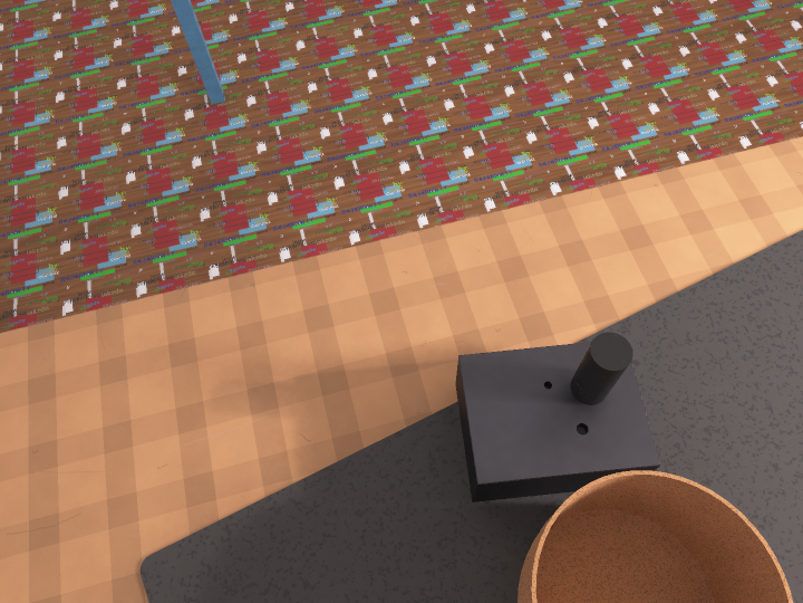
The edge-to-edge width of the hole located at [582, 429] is 0.7 cm.
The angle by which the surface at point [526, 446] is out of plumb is 90°.
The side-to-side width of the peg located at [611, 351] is 2.3 cm.
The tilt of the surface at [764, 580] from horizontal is 90°.
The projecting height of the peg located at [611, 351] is 5.7 cm.
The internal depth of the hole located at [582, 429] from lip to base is 0.7 cm.
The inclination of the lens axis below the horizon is 62°.
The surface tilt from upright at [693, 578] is 90°.
